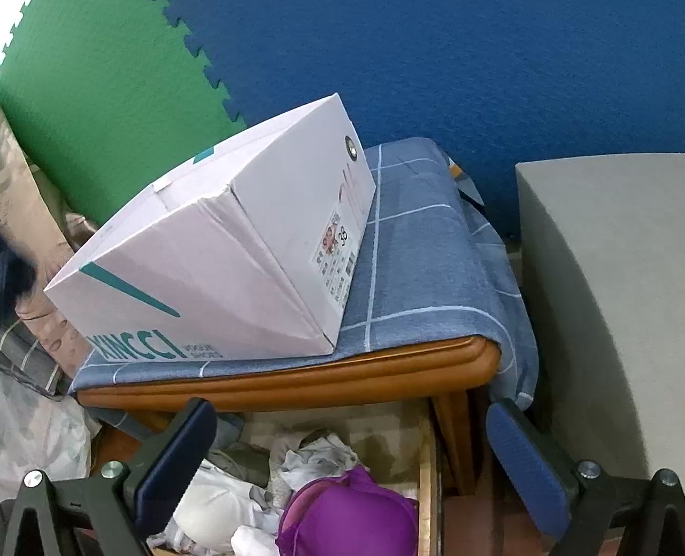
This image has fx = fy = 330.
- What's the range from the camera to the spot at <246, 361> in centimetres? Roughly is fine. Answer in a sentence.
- The spot at <246, 361> lies at roughly 21cm from the camera.
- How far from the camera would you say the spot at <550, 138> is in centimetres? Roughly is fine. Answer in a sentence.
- Seen from the camera, the spot at <550, 138> lies at a depth of 42cm.
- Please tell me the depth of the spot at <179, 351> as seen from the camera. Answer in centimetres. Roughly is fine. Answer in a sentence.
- The estimated depth of the spot at <179, 351> from the camera is 23cm.
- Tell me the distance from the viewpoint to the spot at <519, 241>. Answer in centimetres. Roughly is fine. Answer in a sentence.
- The spot at <519, 241> lies at roughly 57cm from the camera.
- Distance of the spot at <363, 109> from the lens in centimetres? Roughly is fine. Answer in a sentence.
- The spot at <363, 109> is at a depth of 47cm.
